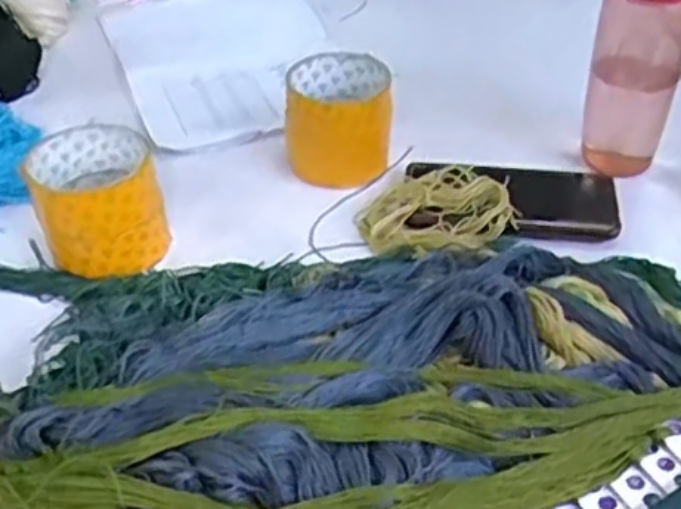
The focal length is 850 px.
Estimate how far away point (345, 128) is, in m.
0.655
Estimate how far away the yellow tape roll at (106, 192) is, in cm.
59.4
